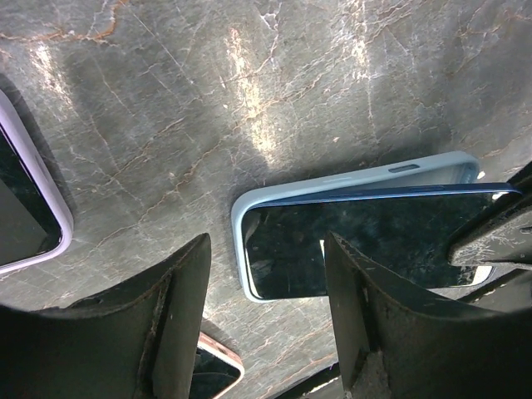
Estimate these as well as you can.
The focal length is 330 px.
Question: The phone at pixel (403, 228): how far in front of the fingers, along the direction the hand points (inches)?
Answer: 0.7 in.

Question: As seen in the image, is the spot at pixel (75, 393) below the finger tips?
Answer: Yep.

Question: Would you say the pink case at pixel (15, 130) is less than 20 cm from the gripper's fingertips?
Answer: Yep.

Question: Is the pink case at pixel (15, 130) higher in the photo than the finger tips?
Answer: Yep.

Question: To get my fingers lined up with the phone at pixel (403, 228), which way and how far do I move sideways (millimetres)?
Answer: Right by 73 mm.

